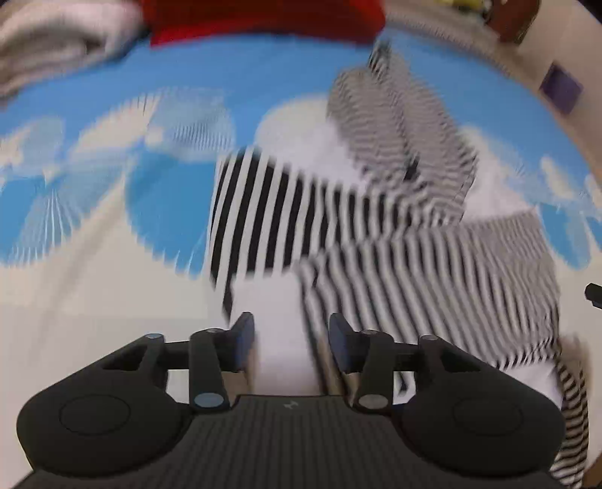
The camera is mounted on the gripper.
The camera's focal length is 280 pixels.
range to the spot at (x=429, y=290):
0.248 m
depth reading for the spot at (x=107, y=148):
0.307 m
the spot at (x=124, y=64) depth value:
0.435 m
